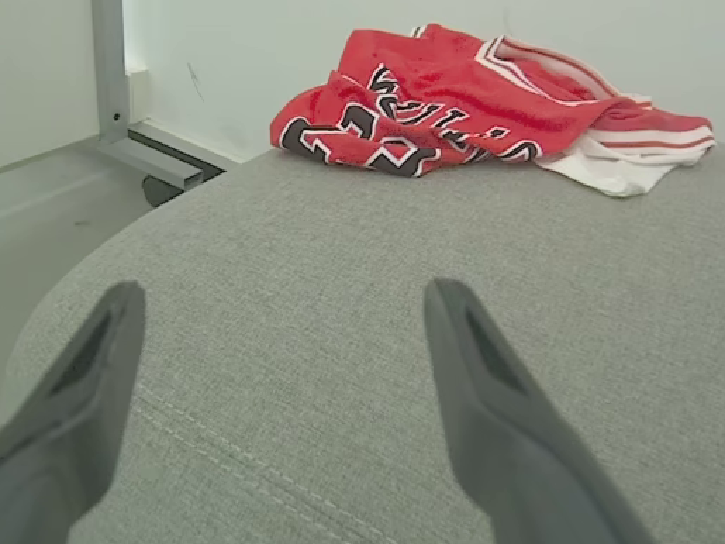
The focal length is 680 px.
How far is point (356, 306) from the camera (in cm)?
32.5
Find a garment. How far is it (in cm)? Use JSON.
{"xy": [435, 96], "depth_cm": 49.5}
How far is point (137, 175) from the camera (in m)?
1.169
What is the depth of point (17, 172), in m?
1.040
